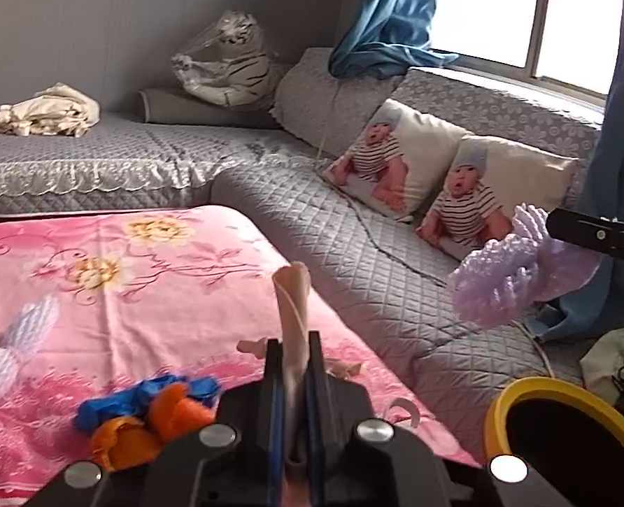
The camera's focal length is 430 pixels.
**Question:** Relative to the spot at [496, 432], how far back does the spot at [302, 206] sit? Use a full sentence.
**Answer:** The additional distance from the camera to the spot at [302, 206], beyond the spot at [496, 432], is 81.0 cm.

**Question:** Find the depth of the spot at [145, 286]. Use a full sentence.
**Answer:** Relative to the camera, the spot at [145, 286] sits at a depth of 47.8 cm.

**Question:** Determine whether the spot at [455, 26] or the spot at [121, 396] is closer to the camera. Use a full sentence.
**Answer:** In this photo, of the spot at [455, 26] and the spot at [121, 396], the one closer to the camera is the spot at [121, 396].

